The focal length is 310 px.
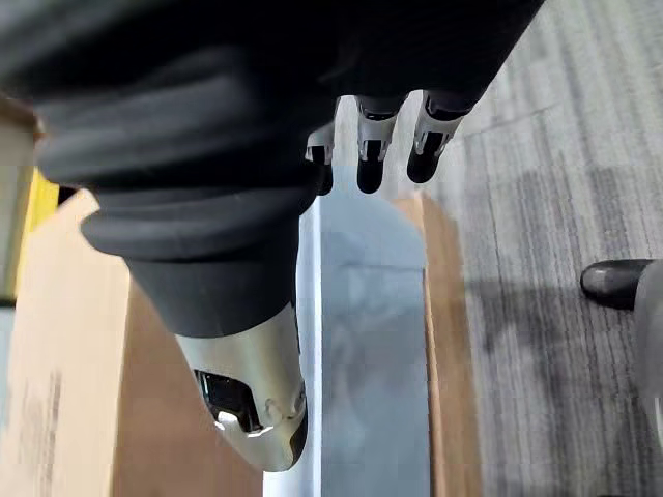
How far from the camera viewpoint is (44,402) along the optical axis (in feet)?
0.728

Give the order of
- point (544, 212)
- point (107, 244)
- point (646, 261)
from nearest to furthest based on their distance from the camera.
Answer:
point (107, 244)
point (646, 261)
point (544, 212)

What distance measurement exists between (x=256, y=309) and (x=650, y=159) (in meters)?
0.682

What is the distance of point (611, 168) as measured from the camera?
50.1 centimetres

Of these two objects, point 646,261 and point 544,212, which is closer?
point 646,261

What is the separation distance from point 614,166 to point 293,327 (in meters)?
0.654

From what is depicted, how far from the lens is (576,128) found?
0.534 m

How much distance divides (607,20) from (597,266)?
1.437 feet

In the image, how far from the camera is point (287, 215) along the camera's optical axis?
0.217 ft

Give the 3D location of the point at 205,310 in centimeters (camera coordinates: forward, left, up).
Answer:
(6.9, 2.6, -1.1)

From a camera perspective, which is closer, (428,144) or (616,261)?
(428,144)

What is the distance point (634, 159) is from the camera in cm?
48.6

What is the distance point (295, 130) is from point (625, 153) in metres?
0.671

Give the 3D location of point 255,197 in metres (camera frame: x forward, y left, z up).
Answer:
(0.060, 0.013, 0.012)

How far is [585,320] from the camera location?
0.492 metres

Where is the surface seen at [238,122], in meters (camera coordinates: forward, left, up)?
(0.050, 0.014, 0.022)

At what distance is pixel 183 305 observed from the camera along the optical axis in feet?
0.226

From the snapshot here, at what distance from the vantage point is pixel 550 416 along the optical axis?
1.637 feet

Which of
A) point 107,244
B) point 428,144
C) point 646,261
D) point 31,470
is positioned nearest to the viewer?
point 107,244

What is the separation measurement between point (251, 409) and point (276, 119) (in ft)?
0.246

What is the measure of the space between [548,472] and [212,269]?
66.4cm

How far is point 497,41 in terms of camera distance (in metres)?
0.064
